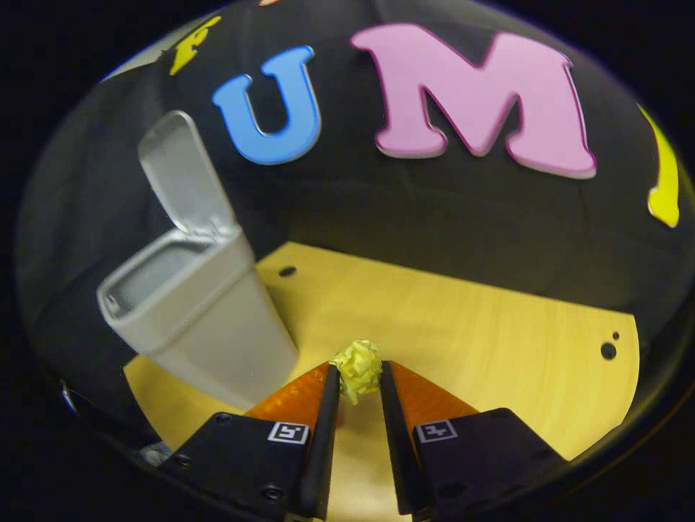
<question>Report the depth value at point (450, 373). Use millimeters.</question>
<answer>323 millimeters</answer>
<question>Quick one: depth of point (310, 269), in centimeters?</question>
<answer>64.2 centimeters</answer>
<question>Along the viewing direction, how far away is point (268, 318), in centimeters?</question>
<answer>31.4 centimeters</answer>
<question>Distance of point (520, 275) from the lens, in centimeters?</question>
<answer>40.6 centimeters</answer>
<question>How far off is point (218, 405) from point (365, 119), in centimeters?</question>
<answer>68.8 centimeters</answer>
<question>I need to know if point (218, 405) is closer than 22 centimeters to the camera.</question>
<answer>no</answer>
